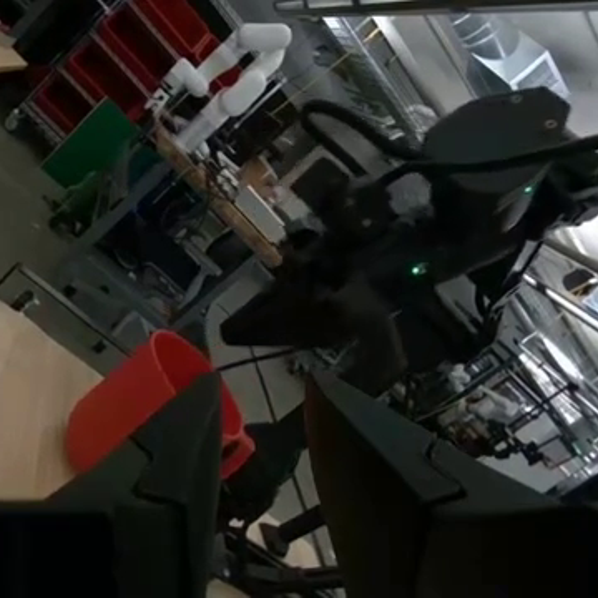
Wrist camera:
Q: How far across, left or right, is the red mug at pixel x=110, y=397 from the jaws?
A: Left by 79 millimeters.
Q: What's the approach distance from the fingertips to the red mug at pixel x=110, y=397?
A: 199 millimeters.
